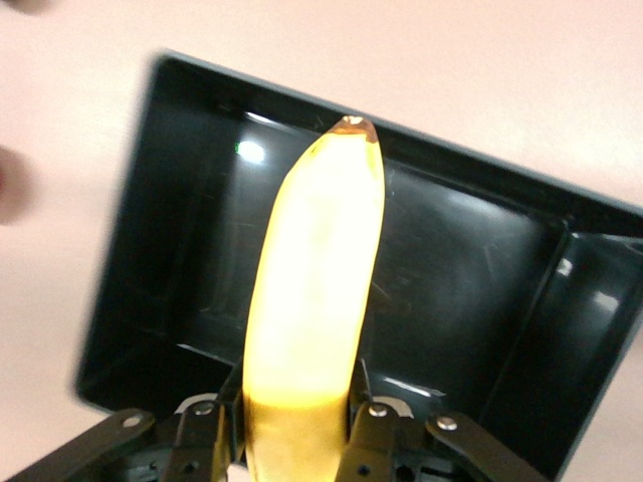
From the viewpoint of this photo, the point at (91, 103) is 13.3 inches away.
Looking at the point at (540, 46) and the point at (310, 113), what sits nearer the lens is the point at (310, 113).
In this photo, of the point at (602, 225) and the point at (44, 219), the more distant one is the point at (44, 219).
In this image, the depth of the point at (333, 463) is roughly 4.7 inches.
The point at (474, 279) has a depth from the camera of 12.7 inches.
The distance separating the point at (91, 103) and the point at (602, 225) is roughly 16.3 inches.
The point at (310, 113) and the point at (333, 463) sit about 8.0 inches from each other.
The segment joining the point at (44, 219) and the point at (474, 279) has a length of 15.4 inches.
